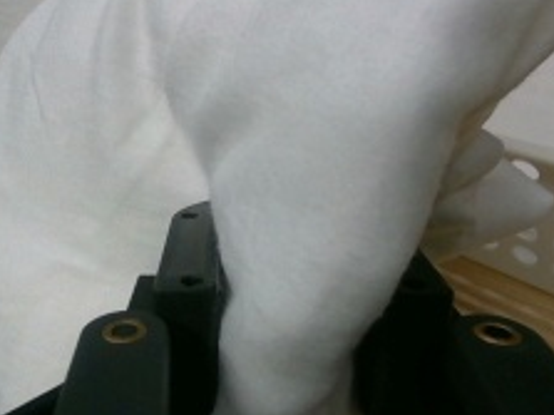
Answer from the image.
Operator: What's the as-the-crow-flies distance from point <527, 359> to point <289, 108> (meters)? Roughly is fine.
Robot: Close to 0.04 meters.
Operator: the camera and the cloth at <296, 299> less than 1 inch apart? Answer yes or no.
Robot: no
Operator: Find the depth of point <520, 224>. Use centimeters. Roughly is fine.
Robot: Close to 11 centimeters.
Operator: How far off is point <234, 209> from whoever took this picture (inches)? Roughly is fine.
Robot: 3 inches or so.
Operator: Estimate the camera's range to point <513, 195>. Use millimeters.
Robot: Roughly 111 millimeters.
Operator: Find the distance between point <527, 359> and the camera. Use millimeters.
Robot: Depth: 67 millimeters.
